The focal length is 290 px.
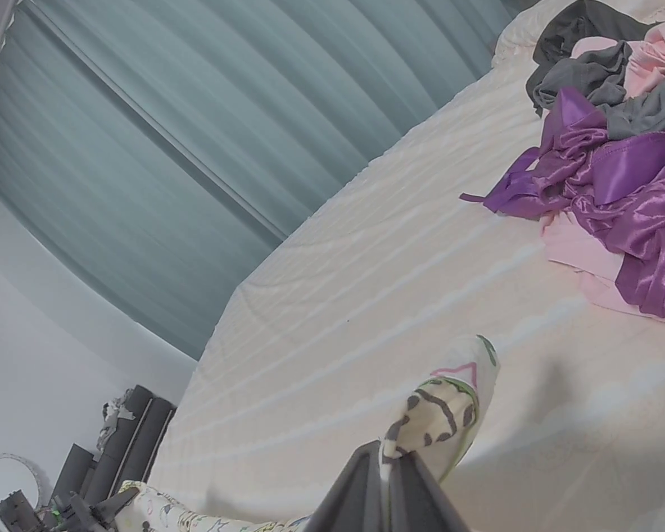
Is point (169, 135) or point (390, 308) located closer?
point (390, 308)

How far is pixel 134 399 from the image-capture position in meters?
1.896

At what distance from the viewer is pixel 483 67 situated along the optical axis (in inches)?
41.03

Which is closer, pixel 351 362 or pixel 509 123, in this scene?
pixel 351 362

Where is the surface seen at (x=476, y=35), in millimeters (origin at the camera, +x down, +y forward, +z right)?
(-1017, 976, 575)

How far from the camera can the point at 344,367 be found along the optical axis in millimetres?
333

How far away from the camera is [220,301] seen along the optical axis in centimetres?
192.0

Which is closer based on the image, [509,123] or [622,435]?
[622,435]

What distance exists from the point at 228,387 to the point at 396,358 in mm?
480

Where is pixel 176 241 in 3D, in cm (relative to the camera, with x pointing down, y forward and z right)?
(-15.9, 169.4, -95.1)

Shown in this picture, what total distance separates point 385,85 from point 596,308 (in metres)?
1.273

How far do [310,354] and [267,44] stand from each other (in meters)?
1.297

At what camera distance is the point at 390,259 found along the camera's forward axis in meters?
0.422

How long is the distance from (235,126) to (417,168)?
3.441 feet

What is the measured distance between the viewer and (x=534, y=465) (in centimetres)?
11.9

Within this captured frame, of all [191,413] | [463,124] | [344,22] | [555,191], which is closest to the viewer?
[555,191]

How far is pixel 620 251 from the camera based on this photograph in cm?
13.4

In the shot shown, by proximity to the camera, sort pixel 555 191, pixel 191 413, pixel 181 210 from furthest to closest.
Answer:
pixel 181 210, pixel 191 413, pixel 555 191

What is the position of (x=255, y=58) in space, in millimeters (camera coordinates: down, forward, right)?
(-905, 1131, -359)

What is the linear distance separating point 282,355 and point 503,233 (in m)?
0.399

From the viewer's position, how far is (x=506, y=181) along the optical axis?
309mm

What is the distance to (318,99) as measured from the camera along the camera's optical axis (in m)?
1.205

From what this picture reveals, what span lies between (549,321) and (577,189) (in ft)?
0.371
